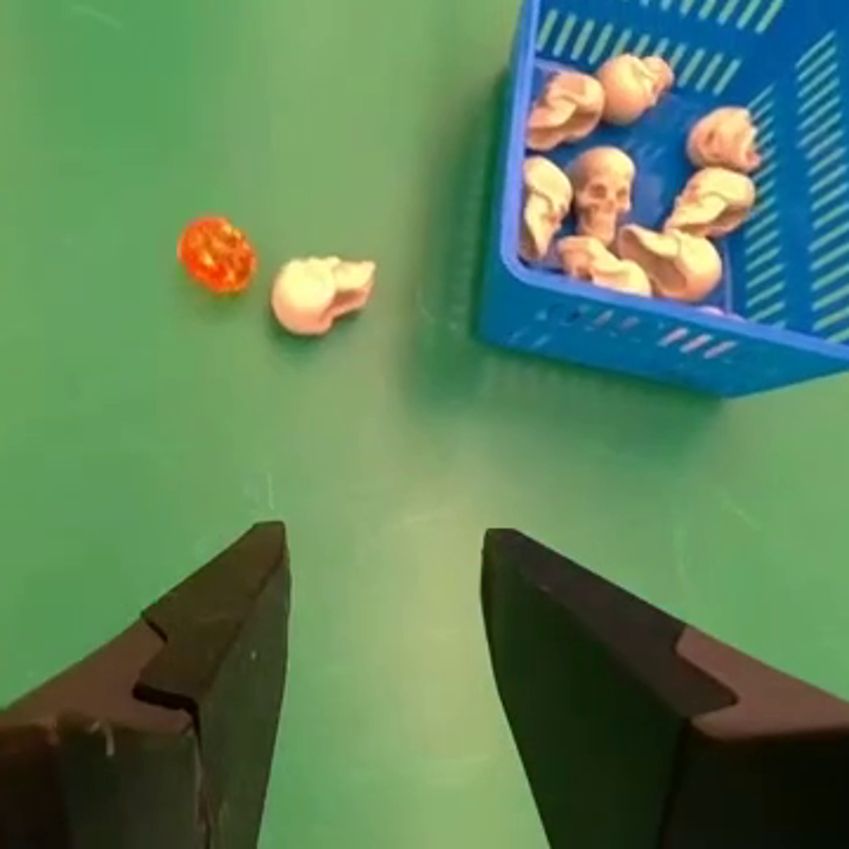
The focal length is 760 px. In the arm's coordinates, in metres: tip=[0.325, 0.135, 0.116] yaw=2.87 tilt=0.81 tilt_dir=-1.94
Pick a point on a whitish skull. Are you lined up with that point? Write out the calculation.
Whitish skull: at (321, 293)
Where the gripper would land if it went straight down: (313, 667)
Offset right in the image ≈ -0.001 m
Offset up in the image ≈ 0.103 m
Image right, in the arm's axes = (cos(yaw), sin(yaw)) = (cos(2.87), sin(2.87)) = (-0.963, 0.268)
Image up, in the arm's axes = (-sin(yaw), cos(yaw)) = (-0.268, -0.963)
Move = offset right × image right + offset up × image up = -0.001 × (-0.963, 0.268) + 0.103 × (-0.268, -0.963) = (-0.027, -0.099) m
Target = tip + move = (0.325, 0.135) + (-0.027, -0.099) = (0.298, 0.036) m
Length of the move = √((-0.027)² + (-0.099)²) = 0.103 m
Lined up (within 0.02 m)? 0.103 ≥ 0.02, so no
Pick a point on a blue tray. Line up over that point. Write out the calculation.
Blue tray: at (840, 262)
Where the gripper would land if it went straight down: (313, 667)
Offset right in the image ≈ 0.152 m
Offset up in the image ≈ 0.111 m
Image right, in the arm's axes = (cos(yaw), sin(yaw)) = (cos(2.87), sin(2.87)) = (-0.963, 0.268)
Image up, in the arm's axes = (-sin(yaw), cos(yaw)) = (-0.268, -0.963)
Move = offset right × image right + offset up × image up = 0.152 × (-0.963, 0.268) + 0.111 × (-0.268, -0.963) = (-0.176, -0.066) m
Target = tip + move = (0.325, 0.135) + (-0.176, -0.066) = (0.149, 0.069) m
Length of the move = √((-0.176)² + (-0.066)²) = 0.188 m
Lined up to begin with (within 0.02 m)? 0.188 ≥ 0.02, so no
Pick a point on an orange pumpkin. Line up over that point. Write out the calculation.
Orange pumpkin: at (218, 253)
Where the gripper would land if it went straight down: (313, 667)
Offset right in the image ≈ -0.032 m
Offset up in the image ≈ 0.117 m
Image right, in the arm's axes = (cos(yaw), sin(yaw)) = (cos(2.87), sin(2.87)) = (-0.963, 0.268)
Image up, in the arm's axes = (-sin(yaw), cos(yaw)) = (-0.268, -0.963)
Move = offset right × image right + offset up × image up = -0.032 × (-0.963, 0.268) + 0.117 × (-0.268, -0.963) = (-0.001, -0.121) m
Target = tip + move = (0.325, 0.135) + (-0.001, -0.121) = (0.324, 0.014) m
Length of the move = √((-0.001)² + (-0.121)²) = 0.121 m
Lined up to begin with (within 0.02 m)? 0.121 ≥ 0.02, so no
